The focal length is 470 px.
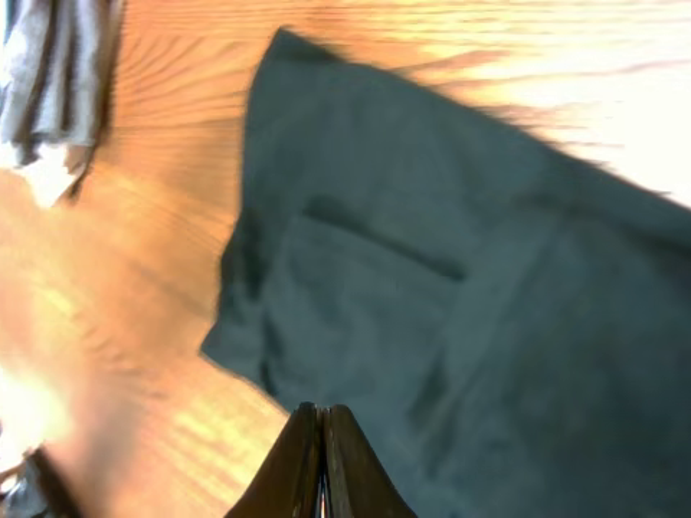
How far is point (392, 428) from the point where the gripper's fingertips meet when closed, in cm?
13.9

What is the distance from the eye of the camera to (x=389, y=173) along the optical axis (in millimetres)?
231

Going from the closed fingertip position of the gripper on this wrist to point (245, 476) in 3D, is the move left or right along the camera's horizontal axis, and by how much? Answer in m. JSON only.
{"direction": "left", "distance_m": 0.065}

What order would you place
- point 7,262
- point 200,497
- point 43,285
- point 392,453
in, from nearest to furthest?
point 392,453, point 200,497, point 43,285, point 7,262

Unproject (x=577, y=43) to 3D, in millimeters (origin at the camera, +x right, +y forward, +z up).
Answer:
(95, 194, 88)

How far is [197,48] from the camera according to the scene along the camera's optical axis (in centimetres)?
35.0

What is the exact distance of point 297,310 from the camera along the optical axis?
25.3 cm

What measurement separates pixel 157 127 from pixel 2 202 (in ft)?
1.359

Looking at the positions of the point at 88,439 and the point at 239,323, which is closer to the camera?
the point at 239,323

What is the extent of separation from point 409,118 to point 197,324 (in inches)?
8.92

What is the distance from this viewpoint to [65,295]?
504 mm

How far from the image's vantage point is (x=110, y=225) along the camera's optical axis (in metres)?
0.438

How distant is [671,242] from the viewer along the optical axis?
0.549 feet

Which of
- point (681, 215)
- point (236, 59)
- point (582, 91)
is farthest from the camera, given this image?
point (236, 59)

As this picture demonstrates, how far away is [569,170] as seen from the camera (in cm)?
18.9

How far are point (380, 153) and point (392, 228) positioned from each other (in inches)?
1.47

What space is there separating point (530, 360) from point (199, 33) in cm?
32.4

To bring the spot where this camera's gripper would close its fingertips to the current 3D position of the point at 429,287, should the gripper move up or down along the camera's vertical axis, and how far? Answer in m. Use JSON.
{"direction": "up", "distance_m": 0.021}

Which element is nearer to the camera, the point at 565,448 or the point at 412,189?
the point at 565,448

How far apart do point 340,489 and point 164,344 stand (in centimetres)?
35.7

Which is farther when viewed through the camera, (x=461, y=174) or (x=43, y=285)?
(x=43, y=285)

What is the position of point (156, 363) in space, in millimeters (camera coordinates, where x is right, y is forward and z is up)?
(-162, 392, -89)

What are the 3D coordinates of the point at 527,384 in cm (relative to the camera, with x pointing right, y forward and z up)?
(7.0, 18.4, -4.9)

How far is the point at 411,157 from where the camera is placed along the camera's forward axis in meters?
0.224

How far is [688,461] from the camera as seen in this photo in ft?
0.513

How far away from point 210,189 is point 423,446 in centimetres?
23.2

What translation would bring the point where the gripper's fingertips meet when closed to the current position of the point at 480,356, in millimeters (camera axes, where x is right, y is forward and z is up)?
(61, 102, -6)
